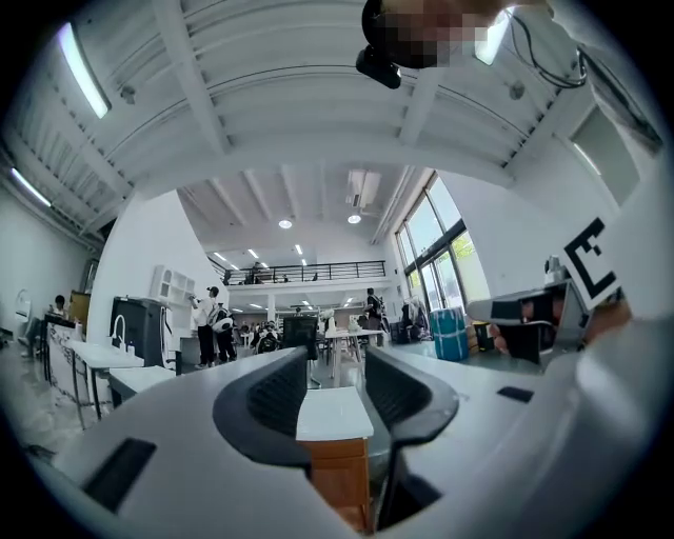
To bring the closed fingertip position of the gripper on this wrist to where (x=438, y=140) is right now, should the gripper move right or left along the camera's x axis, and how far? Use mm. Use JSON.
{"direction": "right", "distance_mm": 1199}

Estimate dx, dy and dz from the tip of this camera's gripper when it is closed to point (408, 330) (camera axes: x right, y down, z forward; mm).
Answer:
(2483, 2047, 4955)

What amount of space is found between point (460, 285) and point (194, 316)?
21.748ft

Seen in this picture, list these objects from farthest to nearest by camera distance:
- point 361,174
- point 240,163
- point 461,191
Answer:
point 361,174, point 461,191, point 240,163

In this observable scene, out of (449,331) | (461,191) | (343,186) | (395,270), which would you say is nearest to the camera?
(449,331)

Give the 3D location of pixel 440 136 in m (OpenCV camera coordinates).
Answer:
(1.208, -1.550, 1.318)

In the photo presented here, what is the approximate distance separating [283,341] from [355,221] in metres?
5.67

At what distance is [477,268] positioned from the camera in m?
2.84

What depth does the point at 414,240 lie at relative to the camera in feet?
17.71

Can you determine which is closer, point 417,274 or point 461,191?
point 461,191

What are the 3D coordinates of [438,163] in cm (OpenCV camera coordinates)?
(117.6, -122.4, 144.4)

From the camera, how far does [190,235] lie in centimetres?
316.0

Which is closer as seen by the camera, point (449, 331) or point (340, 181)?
point (449, 331)

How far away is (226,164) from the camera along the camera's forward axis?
1282 mm

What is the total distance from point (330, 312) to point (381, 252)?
6161mm

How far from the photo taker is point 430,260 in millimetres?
4560

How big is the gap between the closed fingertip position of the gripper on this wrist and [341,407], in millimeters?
696

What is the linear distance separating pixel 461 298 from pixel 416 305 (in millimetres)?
1643

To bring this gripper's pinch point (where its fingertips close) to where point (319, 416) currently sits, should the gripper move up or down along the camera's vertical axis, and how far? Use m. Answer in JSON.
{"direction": "down", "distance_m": 0.526}

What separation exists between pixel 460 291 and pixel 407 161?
3.42 meters

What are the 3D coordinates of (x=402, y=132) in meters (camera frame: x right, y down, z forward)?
(0.709, -1.474, 1.310)

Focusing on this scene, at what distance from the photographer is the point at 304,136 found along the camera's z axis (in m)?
1.32

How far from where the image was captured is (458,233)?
3261 millimetres

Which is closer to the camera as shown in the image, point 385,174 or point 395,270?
point 385,174

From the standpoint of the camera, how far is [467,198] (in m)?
2.60

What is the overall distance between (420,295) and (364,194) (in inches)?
162.77

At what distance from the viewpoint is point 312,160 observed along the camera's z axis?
1.41 m
